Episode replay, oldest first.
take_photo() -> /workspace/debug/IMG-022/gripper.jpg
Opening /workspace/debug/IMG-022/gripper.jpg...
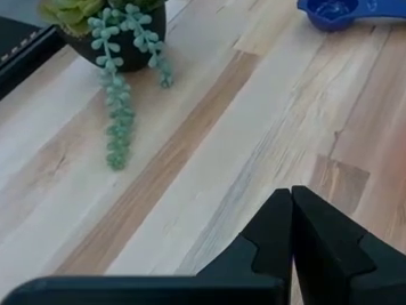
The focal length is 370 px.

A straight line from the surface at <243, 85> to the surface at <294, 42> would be 7.2 centimeters long.
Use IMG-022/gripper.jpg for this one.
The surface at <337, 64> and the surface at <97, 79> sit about 23.5 centimeters from each other.
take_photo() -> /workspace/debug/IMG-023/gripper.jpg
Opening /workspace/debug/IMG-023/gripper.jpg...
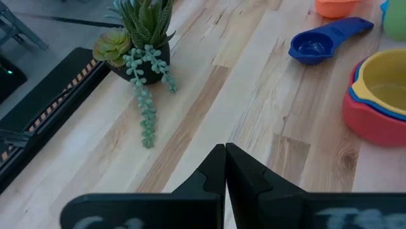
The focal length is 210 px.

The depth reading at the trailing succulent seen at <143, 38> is 27.4 centimeters.
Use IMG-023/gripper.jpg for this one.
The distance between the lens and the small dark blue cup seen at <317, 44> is 27.9 centimeters.
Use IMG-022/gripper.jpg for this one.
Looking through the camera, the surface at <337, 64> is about 31.9 centimeters away.
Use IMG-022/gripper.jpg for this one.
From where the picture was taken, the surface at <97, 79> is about 38.6 centimeters away.
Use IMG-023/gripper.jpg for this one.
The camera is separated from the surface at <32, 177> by 29.7 centimeters.
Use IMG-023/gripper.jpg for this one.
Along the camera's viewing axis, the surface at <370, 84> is 21.4 centimeters out.
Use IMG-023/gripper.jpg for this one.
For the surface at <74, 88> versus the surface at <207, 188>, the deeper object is the surface at <74, 88>.
